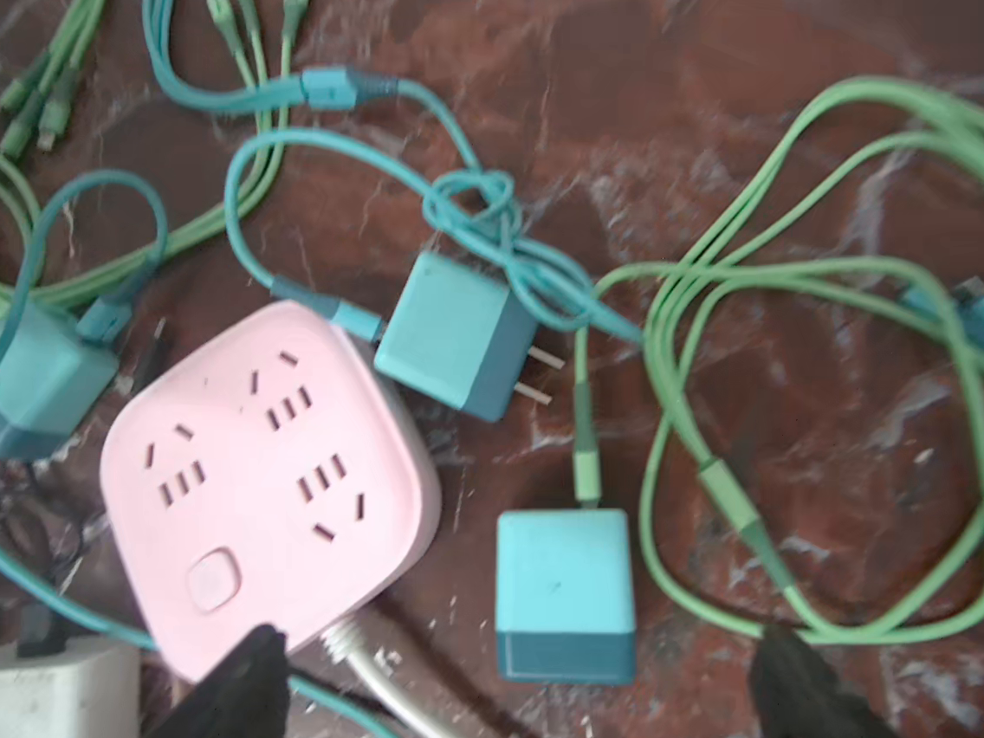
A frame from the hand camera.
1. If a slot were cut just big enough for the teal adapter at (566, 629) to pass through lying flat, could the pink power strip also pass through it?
no
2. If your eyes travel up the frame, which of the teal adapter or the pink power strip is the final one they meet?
the pink power strip
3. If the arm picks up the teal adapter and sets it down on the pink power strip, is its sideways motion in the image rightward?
no
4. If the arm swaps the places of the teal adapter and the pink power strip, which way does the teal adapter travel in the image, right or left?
left
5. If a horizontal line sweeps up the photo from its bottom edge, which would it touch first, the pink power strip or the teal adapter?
the teal adapter
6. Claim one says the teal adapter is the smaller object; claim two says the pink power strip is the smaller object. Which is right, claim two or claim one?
claim one
